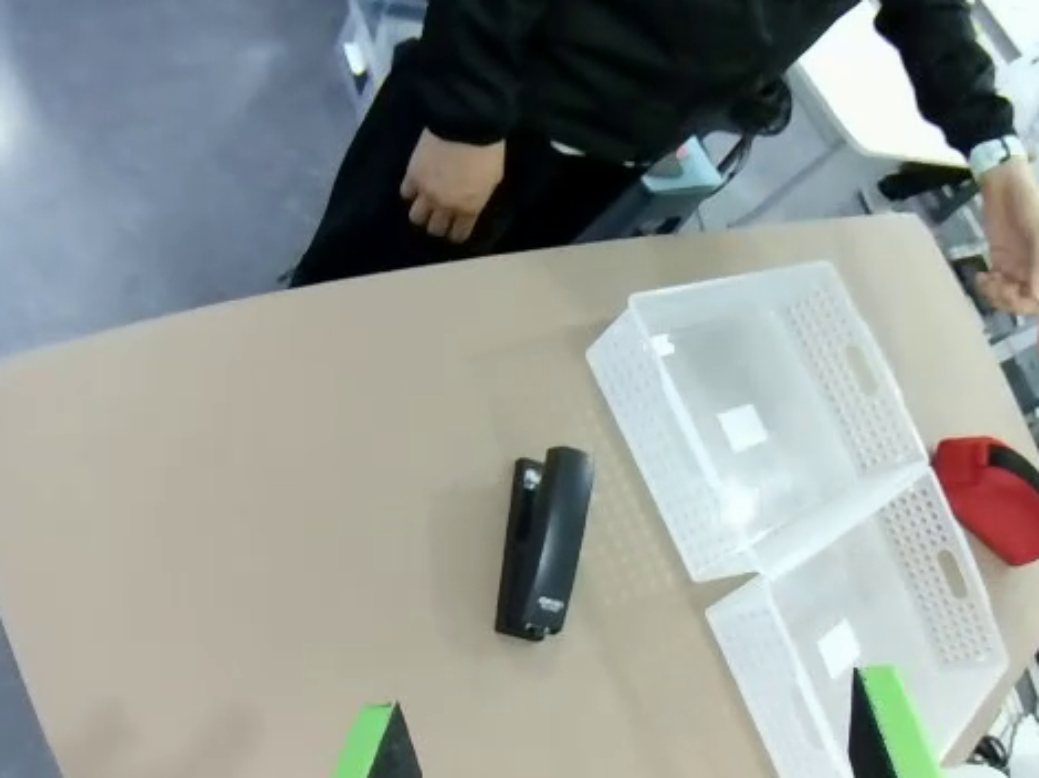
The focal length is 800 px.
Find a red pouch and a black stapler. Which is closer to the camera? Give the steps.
Red pouch: at (1000, 493), depth ≈ 79.1 cm
Black stapler: at (538, 560), depth ≈ 46.6 cm
Comparison: 46.6 < 79.1
Answer: black stapler
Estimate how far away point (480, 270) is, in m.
0.570
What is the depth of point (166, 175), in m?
1.411
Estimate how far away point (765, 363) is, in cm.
71.5
